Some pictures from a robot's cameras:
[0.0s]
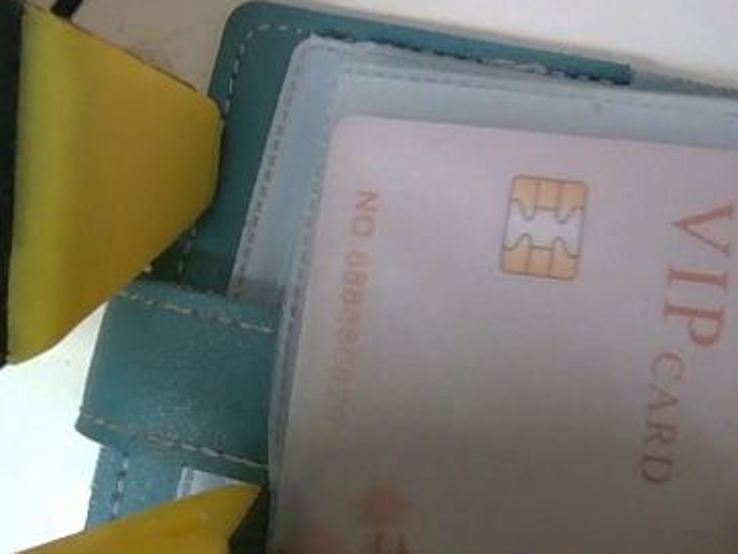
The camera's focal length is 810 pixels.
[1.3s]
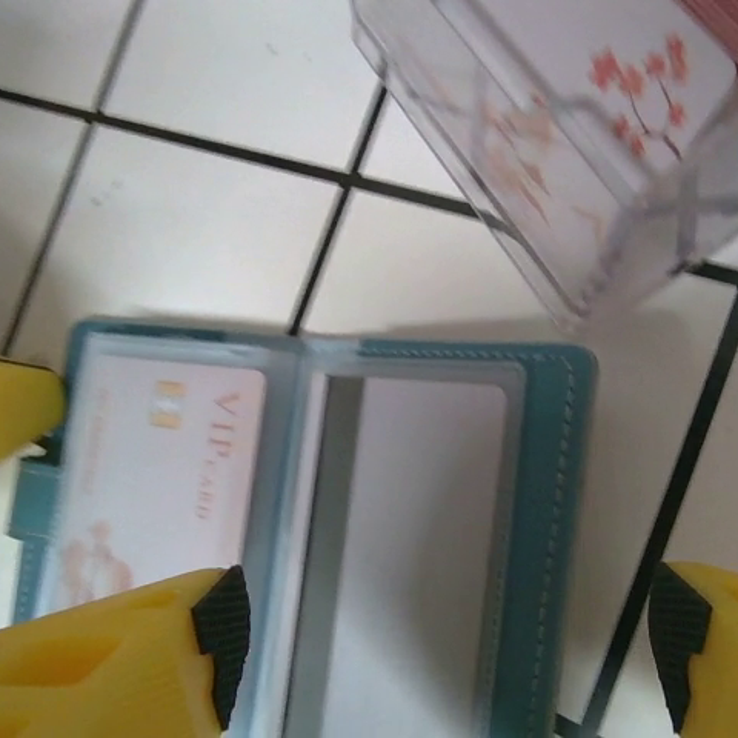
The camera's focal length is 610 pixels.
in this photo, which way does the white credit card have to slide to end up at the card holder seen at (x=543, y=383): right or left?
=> right
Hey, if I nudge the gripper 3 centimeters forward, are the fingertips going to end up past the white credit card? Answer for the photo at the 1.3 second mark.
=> No
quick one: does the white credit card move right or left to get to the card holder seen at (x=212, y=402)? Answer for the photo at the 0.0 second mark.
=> left
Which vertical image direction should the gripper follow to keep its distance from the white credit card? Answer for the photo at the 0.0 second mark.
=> down
